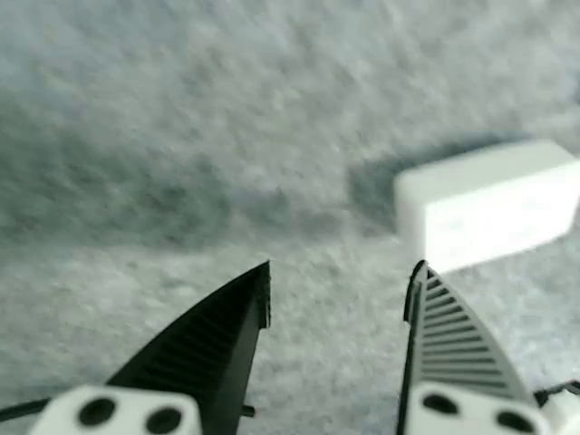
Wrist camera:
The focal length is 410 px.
Q1. Let me know how far beyond the surface at [107, 77] the surface at [490, 236] sits along the viewing direction. Measure in centimeters.
A1. 2.4 cm.

Q2. Say the depth of the white outlet block at [488, 215]. Measure in centimeters.
A2. 11.7 cm.

Q3. What depth does the camera see the surface at [40, 408] at (centimeters)?
A3. 16.1 cm.

Q4. What is the true 3D distance from the surface at [490, 236] to the white outlet block at [488, 215] (centimeters)?
A4. 0.9 cm.

Q5. Based on this photo, what's the distance between the surface at [107, 77] and the surface at [450, 106] (centimeters)?
A5. 9.1 cm.

